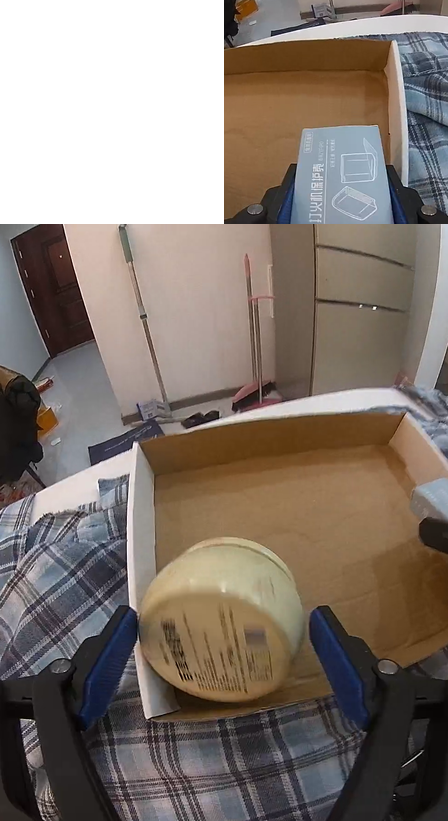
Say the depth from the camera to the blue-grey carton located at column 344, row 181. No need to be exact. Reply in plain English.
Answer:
It's about 0.09m away.
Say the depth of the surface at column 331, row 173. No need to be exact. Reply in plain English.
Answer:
It's about 0.10m away.
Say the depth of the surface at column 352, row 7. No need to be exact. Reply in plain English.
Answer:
It's about 1.47m away.
